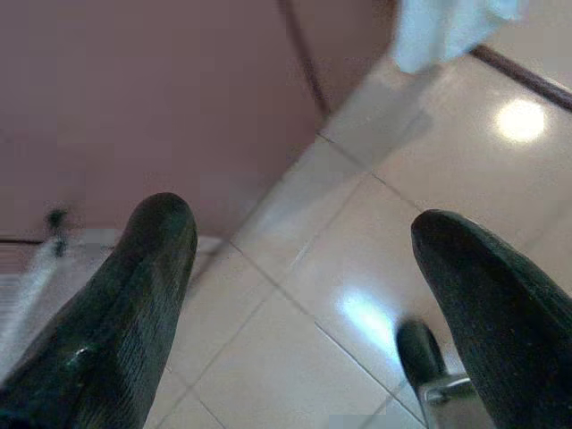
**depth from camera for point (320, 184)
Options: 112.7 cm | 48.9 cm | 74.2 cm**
74.2 cm

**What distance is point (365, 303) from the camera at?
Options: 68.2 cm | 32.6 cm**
68.2 cm

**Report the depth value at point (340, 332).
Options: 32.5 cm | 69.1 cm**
69.1 cm

